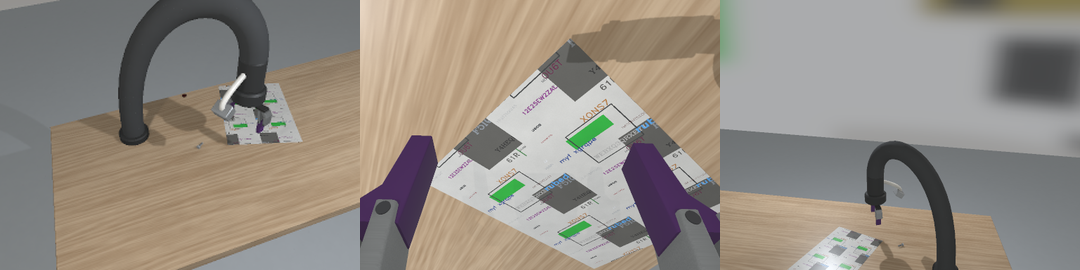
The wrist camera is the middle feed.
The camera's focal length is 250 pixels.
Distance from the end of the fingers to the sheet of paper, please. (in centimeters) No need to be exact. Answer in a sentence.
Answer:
It measures 14 centimetres.
